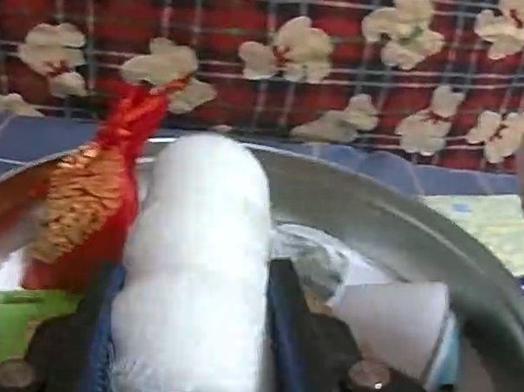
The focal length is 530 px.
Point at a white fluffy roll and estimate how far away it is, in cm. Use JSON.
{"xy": [190, 372], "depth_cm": 8.5}
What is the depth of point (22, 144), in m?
0.411
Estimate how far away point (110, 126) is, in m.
0.267
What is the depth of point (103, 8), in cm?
40.0
